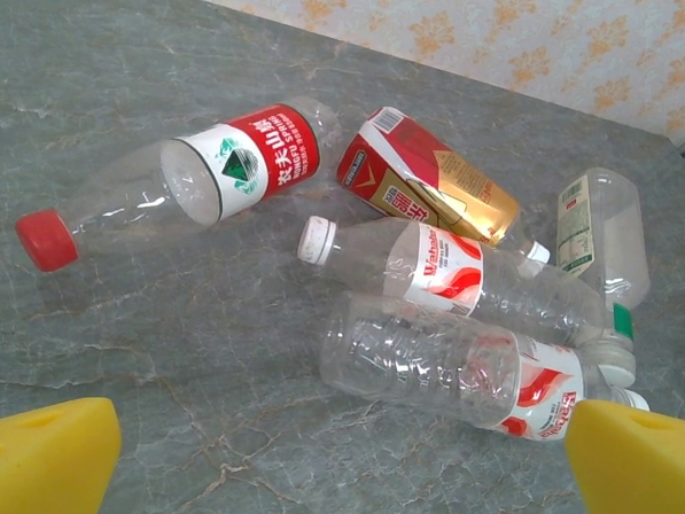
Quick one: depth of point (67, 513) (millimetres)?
78 mm

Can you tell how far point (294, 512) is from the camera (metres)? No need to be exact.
0.24 m

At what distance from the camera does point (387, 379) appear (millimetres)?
248 mm

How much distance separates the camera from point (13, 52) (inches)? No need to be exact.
14 in

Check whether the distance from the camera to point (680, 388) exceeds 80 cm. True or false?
False

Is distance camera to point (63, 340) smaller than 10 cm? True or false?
False

